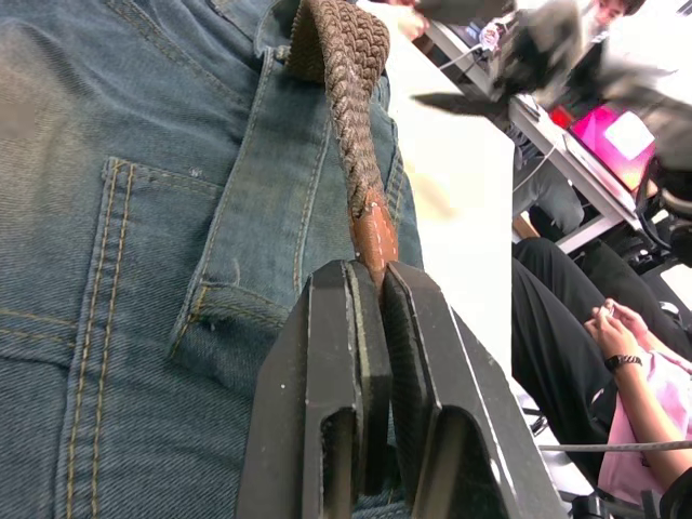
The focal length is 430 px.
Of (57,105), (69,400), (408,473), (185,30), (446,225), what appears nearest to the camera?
(408,473)

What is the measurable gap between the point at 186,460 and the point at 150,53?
183mm

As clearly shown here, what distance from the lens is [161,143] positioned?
178 mm

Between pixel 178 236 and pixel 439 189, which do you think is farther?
pixel 439 189

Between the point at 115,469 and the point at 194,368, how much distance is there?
3.4cm

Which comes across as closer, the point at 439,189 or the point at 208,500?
the point at 208,500

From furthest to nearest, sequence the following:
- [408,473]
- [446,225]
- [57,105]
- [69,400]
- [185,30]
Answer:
[446,225] > [185,30] > [57,105] > [69,400] > [408,473]

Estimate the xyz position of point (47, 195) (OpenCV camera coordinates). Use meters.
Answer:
(-0.098, -0.020, 0.139)

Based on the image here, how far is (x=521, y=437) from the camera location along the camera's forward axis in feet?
0.186

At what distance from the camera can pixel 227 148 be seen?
0.671 feet

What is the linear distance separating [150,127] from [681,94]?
298mm

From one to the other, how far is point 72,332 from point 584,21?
12.25 inches

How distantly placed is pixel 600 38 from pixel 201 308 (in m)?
0.285

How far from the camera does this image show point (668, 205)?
0.319m

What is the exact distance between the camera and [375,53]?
153 mm

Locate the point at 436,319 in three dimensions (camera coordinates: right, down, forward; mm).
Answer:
(15, 10, 69)

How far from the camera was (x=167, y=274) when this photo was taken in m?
0.149

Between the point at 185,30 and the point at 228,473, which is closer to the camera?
the point at 228,473

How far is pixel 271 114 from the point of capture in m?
0.227

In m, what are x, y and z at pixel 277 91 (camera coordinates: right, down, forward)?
(-0.037, -0.092, 0.237)

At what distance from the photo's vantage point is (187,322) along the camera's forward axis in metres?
0.136

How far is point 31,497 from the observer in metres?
0.099

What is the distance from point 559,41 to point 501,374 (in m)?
0.272
